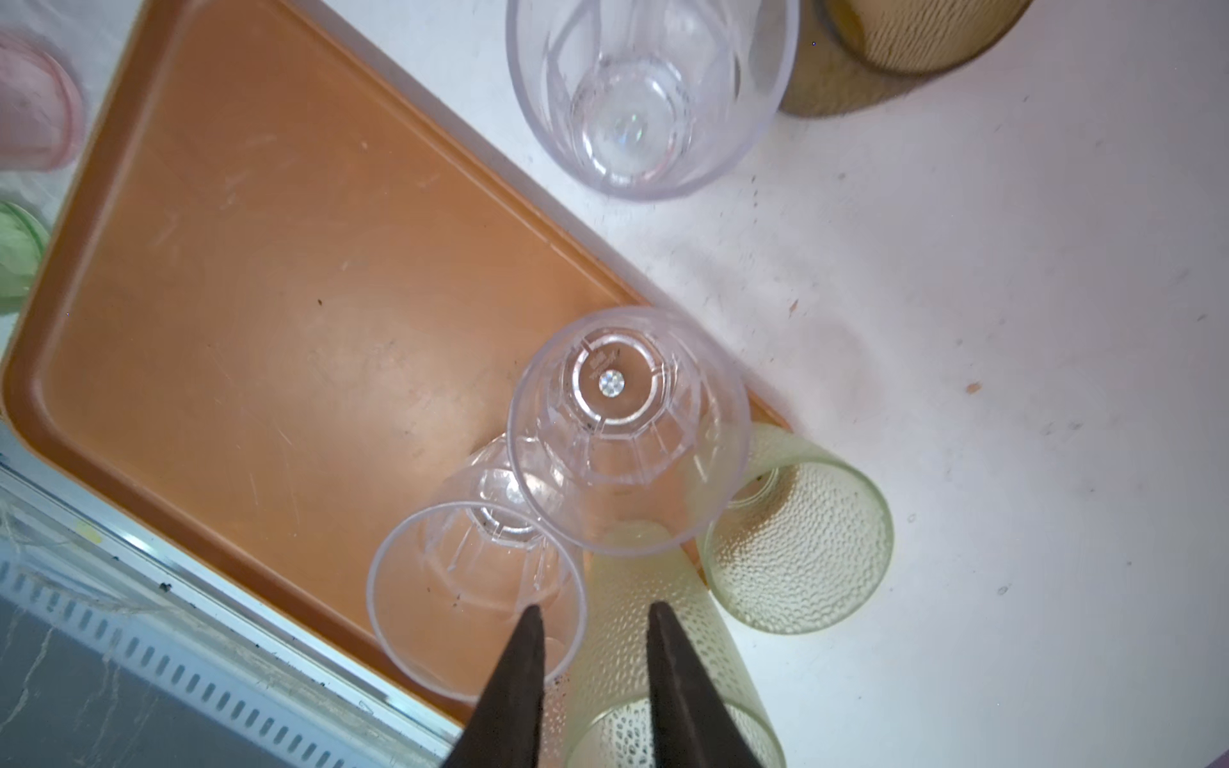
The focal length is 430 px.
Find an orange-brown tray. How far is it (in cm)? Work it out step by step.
Pixel: (305, 292)
Opposite edges: (185, 549), (449, 135)
Size in pixels = √((449 - 185)² + (549 - 135)²) = 491 px
Physical size ≈ 27.4 cm
Distance = focal length × physical size / size in pixels = 430 × 27.4 / 491 = 24.0 cm
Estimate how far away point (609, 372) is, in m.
0.228
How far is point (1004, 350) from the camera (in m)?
0.230
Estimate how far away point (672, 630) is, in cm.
8.2
